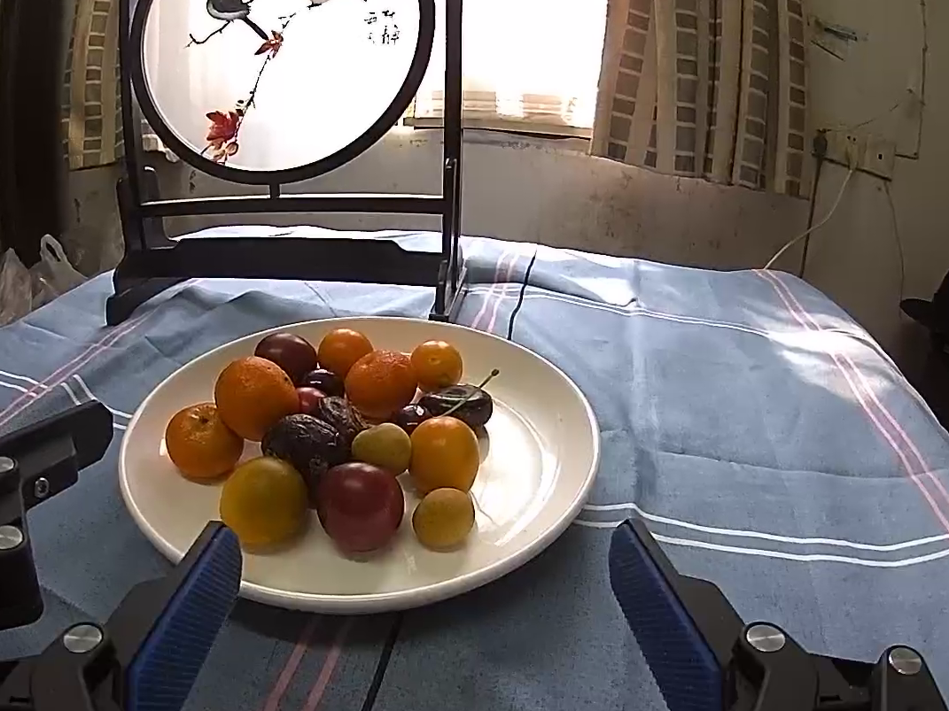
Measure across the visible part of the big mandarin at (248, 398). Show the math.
True size ≈ 4.1 cm
Edges: (222, 419), (284, 371)
Apparent size = √((284 − 222)² + (419 − 371)²) = 78 px
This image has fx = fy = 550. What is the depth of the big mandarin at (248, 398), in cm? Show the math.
Distance from the camera = focal length × true size ÷ apparent size = 550 × 4.1 ÷ 78 = 28.9 cm
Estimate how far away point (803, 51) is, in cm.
66.7
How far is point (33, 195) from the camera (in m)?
1.209
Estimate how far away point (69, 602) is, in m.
0.196
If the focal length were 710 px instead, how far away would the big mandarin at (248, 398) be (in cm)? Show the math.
Distance from the camera = focal length × true size ÷ apparent size = 710 × 4.1 ÷ 78 = 37.3 cm
